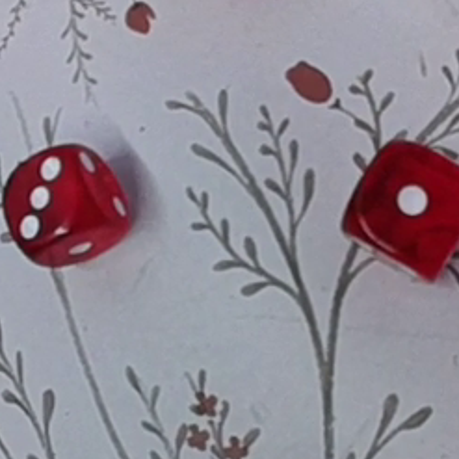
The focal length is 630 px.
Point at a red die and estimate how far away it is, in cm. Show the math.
Position in the image: (413, 203)
Opposite edges: (386, 257), (439, 155)
Span in pixels = √((439 - 386)² + (257 - 155)²) = 115 px
Real span ≈ 1.6 cm
Distance = focal length · real span / span in pixels = 630 · 1.6 / 115 = 8.8 cm
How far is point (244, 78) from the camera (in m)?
0.103
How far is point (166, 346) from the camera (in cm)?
10.4
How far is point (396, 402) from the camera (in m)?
0.096
